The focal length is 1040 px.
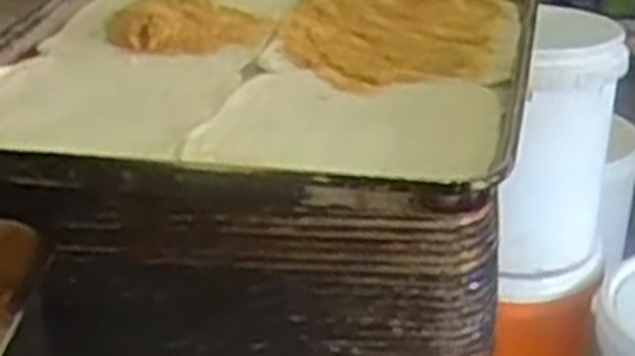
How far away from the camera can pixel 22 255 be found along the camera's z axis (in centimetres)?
70.8

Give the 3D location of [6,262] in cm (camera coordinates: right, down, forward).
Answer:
(-21.0, 5.7, 71.3)

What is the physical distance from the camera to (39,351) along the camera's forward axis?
69.4 cm

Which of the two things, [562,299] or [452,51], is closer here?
[452,51]

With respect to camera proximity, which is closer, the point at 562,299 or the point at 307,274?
the point at 307,274

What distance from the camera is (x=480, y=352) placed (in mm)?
746

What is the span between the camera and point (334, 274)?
0.704 metres

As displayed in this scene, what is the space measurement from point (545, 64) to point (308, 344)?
0.862 meters

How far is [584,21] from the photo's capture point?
1390 mm

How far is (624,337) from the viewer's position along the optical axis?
1.572m

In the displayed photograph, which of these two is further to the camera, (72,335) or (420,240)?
(72,335)

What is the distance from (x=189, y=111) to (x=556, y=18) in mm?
775

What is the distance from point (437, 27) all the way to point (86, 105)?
29.8 centimetres

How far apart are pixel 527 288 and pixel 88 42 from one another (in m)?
0.955

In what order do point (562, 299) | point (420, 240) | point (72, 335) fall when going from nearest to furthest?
point (420, 240) → point (72, 335) → point (562, 299)

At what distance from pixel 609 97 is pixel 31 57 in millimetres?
1110

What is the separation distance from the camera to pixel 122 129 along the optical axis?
2.232ft

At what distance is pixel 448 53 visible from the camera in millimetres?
809

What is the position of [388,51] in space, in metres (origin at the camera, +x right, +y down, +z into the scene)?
(0.055, -0.097, 0.799)

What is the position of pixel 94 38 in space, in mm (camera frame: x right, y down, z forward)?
(-180, -113, 844)

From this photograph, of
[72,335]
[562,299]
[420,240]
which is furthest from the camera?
[562,299]

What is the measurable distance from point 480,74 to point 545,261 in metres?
1.426

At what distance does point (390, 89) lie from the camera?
2.419 ft
